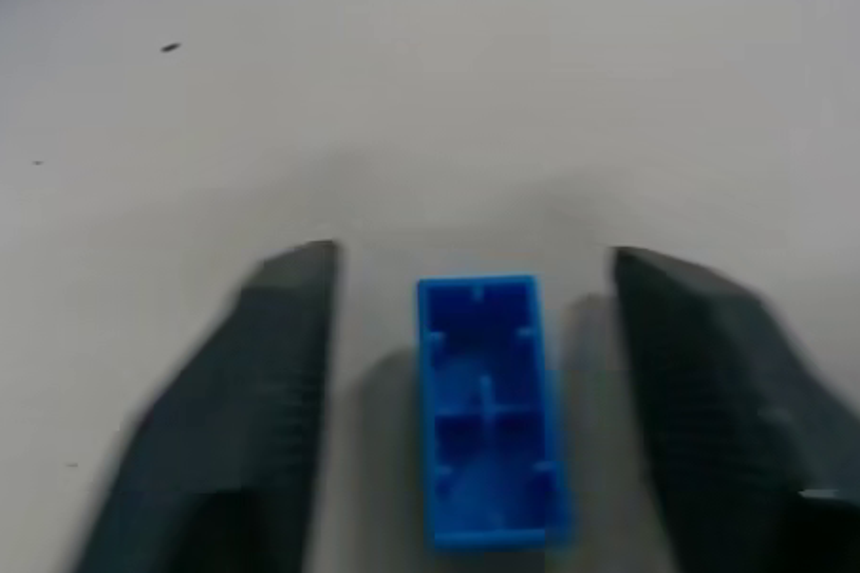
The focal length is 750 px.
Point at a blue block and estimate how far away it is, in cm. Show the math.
Pixel: (483, 406)
Opposite edges: (483, 278), (497, 547)
Apparent size = sqrt((497 - 483)^2 + (547 - 278)^2) = 269 px
True size: about 3.2 cm
Distance from the camera = focal length * true size / apparent size = 750 * 3.2 / 269 = 8.9 cm
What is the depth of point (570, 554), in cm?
9.2
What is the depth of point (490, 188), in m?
0.125
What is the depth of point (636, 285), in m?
0.099
